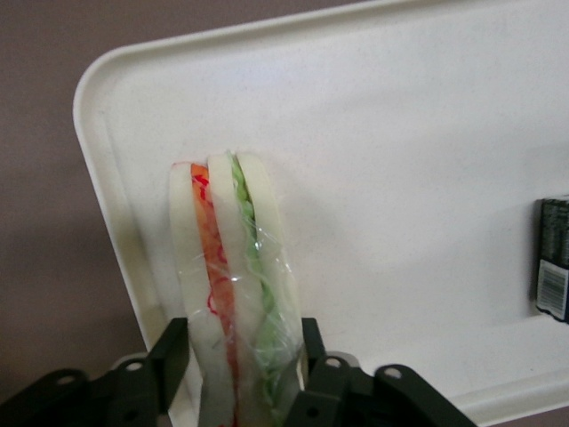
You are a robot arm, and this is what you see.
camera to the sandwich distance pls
Approximately 141 millimetres.

